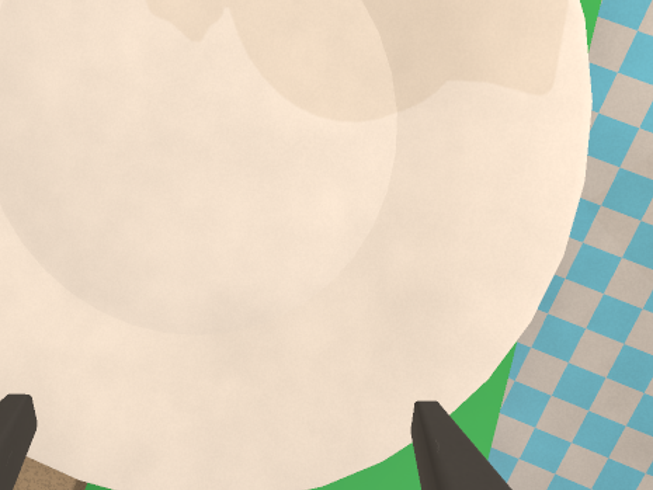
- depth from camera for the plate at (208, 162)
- That's 24.3 cm.
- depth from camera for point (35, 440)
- That's 25.6 cm.
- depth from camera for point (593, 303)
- That's 24.4 cm.
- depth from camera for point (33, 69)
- That's 24.3 cm.
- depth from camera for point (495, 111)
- That's 21.8 cm.
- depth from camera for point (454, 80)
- That's 22.1 cm.
